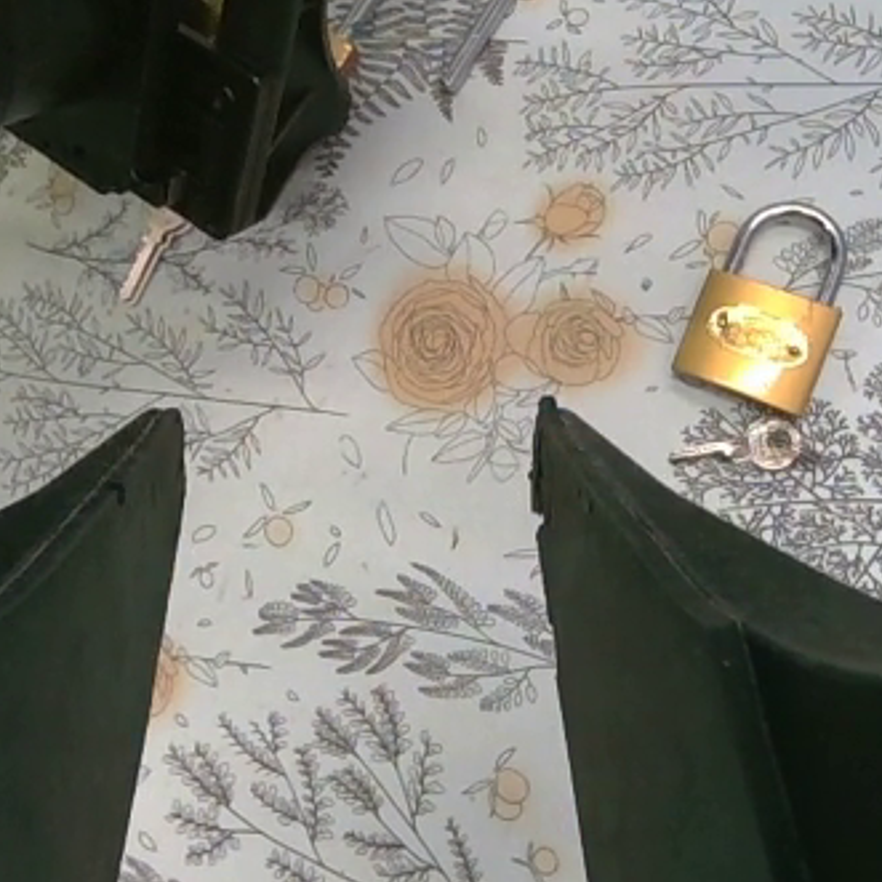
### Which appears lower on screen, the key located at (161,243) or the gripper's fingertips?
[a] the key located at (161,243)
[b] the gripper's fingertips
[b]

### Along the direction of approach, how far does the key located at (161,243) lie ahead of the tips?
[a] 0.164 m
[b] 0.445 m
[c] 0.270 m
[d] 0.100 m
[a]

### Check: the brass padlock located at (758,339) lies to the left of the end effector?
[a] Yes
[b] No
[b]

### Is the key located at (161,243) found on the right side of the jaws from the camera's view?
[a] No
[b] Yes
[a]

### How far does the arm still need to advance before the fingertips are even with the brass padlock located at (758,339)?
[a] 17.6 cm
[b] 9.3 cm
[b]

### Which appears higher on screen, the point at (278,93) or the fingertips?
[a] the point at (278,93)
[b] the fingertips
[a]

